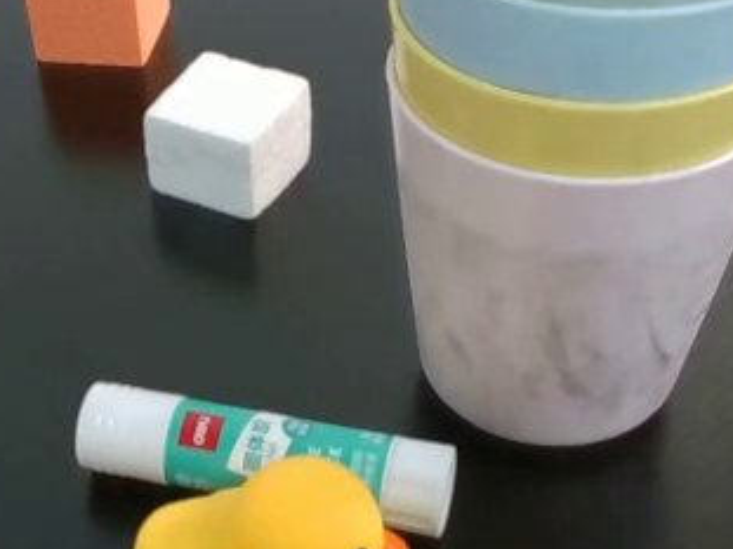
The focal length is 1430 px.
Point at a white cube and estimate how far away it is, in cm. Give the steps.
Pixel: (227, 130)
Edge pixels: (147, 111), (308, 157)
Size in the image = √((308 - 147)² + (157 - 111)²) = 167 px
Physical size ≈ 4.9 cm
Depth = focal length · physical size / size in the image = 1430 · 4.9 / 167 = 42.0 cm
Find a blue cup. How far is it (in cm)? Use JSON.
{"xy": [573, 53], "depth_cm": 23.4}
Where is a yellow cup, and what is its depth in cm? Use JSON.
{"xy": [540, 135], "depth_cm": 24.9}
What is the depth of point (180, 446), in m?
0.312
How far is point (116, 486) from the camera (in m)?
0.326
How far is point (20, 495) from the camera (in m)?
0.328
